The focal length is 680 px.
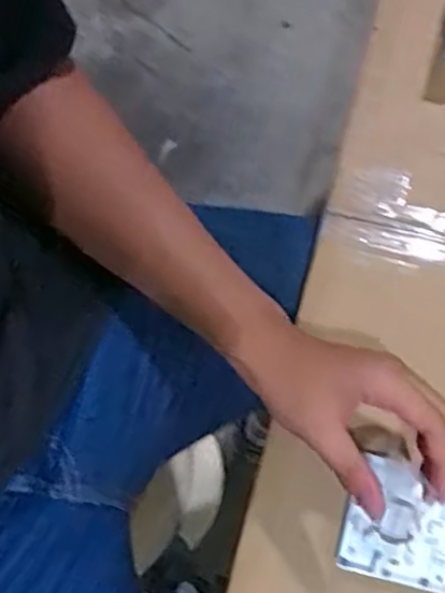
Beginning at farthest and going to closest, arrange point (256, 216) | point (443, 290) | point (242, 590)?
1. point (256, 216)
2. point (443, 290)
3. point (242, 590)

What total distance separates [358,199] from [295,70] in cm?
97.1

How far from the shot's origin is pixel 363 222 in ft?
1.87

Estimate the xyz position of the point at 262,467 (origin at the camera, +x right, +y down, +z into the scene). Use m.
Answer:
(0.030, 0.126, 0.491)

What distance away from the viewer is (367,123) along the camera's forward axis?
23.54 inches

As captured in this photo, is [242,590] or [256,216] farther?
[256,216]

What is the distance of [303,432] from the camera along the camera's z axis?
0.43 meters

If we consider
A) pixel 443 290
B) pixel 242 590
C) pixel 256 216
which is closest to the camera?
pixel 242 590

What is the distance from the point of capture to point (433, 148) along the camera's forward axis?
0.59 m

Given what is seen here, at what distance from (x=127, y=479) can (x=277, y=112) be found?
1045 millimetres

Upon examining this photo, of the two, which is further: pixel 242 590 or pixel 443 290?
pixel 443 290

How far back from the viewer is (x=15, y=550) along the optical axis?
1.479ft

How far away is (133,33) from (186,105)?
201 mm

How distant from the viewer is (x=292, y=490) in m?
0.49

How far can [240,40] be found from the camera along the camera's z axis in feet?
4.96

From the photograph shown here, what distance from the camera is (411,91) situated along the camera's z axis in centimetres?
61.0

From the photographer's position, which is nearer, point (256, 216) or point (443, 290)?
point (443, 290)

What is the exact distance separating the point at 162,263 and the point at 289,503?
0.652ft

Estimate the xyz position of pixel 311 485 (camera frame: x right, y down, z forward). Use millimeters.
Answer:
(66, 141, 493)

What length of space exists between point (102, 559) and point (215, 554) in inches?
29.74

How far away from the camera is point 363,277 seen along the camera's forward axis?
55.8cm

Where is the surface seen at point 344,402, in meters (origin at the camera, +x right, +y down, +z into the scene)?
(0.077, 0.067, 0.418)

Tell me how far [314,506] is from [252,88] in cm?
112.0
